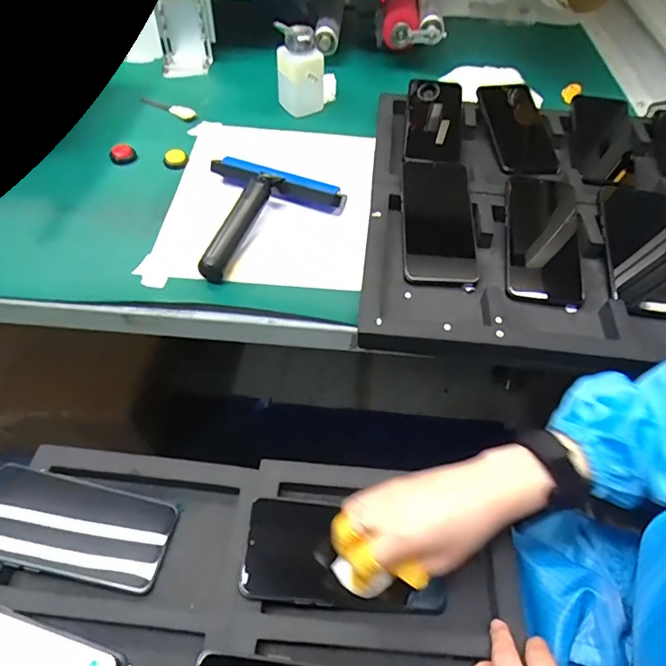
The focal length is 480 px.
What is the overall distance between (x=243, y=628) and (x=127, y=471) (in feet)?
0.597

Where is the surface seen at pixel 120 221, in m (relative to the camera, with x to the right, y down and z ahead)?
(-0.245, -0.128, 0.559)

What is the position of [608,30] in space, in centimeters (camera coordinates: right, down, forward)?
(55.3, -60.5, 96.9)

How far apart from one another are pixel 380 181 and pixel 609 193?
28.1 cm

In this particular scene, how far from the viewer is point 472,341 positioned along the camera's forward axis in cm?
43.3

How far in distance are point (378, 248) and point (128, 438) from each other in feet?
2.243

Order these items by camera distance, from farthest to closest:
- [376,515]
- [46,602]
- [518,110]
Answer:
[518,110] → [46,602] → [376,515]

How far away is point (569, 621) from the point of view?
37.8cm

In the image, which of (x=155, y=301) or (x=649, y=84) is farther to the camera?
(x=649, y=84)

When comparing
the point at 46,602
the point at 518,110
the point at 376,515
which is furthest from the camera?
the point at 518,110

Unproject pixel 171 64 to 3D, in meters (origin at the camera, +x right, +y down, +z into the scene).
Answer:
(-0.272, -0.453, 0.815)

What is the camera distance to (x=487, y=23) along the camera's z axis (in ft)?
2.855

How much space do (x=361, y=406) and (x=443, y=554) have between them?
91.3cm

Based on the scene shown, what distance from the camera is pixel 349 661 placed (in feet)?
1.163

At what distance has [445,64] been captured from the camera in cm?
104.3

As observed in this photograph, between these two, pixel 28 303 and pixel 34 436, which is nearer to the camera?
pixel 28 303

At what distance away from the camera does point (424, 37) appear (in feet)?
2.612

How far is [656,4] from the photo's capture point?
887mm

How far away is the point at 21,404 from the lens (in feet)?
2.998

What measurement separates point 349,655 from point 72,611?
22.7cm

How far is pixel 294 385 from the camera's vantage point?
1.238 meters

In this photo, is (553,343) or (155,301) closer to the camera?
(553,343)

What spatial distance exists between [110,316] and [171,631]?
29.0cm
